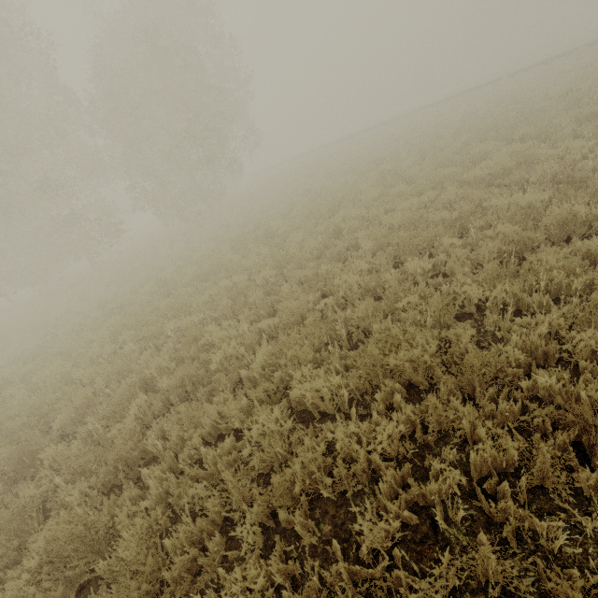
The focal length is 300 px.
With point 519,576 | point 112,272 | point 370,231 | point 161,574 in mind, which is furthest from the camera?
point 112,272

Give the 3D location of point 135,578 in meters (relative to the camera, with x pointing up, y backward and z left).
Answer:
(-2.70, -2.88, 1.57)

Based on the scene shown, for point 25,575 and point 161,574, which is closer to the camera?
point 161,574

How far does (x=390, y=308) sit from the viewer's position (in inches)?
213

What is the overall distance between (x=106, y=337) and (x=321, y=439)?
8.12 m

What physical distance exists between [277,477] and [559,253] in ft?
17.6

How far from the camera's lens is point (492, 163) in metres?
8.63

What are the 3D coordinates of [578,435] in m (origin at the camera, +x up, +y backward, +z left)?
(-1.28, -2.79, -2.61)

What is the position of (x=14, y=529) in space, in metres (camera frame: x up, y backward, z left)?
(-3.12, -4.05, 3.85)

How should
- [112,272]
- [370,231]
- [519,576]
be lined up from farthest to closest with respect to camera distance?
[112,272] > [370,231] > [519,576]

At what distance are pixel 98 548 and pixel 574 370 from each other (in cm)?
592

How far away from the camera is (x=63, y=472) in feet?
16.7

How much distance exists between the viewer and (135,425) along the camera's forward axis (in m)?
5.10

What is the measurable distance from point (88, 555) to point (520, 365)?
5.55 m

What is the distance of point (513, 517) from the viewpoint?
7.80 feet

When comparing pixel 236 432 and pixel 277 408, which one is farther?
pixel 236 432

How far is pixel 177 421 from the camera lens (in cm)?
501

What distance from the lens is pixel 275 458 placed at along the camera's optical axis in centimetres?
375

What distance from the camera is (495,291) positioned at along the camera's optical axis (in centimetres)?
427

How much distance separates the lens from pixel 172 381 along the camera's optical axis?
5328 mm

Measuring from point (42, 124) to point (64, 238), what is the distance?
7.45 metres

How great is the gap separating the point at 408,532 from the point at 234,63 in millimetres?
34066

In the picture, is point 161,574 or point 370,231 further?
point 370,231
